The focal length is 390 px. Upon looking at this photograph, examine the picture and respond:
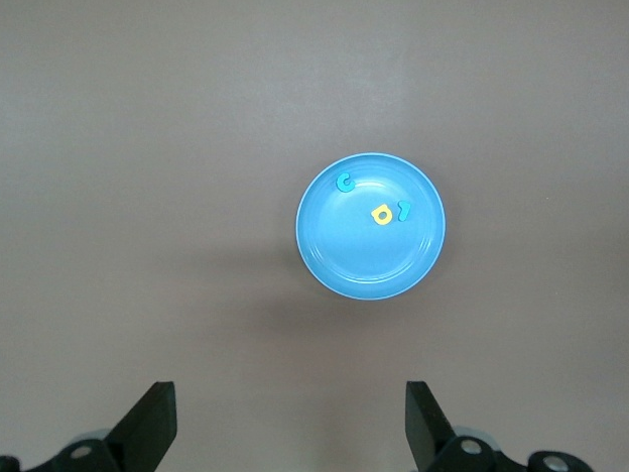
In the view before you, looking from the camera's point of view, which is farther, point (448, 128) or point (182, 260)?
point (182, 260)

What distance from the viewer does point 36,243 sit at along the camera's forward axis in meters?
0.556

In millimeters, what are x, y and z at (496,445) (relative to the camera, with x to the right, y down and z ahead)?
(282, 325, 594)

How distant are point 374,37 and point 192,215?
0.335 metres

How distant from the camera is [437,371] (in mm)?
574

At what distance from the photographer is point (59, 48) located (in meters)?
0.508

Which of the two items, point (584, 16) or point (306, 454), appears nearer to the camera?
point (584, 16)

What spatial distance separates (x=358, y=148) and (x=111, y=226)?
0.360m

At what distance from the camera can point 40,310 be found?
574 millimetres

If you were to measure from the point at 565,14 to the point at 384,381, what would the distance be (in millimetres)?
543

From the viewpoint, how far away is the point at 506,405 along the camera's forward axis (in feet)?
1.907

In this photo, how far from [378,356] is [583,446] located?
0.353 m

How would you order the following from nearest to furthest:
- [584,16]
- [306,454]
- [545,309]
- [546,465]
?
[546,465] < [584,16] < [545,309] < [306,454]

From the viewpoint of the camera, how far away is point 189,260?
0.554m

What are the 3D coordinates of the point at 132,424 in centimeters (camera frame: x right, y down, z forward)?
(-5.5, 5.7, 11.7)

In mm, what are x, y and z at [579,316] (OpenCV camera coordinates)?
(382, 116, 554)

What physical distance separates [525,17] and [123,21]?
0.507m

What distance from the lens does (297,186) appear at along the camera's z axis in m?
0.532

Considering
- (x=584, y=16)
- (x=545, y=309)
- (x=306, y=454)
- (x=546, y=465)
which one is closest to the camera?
(x=546, y=465)

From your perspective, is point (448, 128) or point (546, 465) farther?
point (448, 128)

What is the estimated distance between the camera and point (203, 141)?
1.720 ft

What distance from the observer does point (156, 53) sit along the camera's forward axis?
0.506 m

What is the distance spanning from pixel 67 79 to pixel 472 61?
527 mm
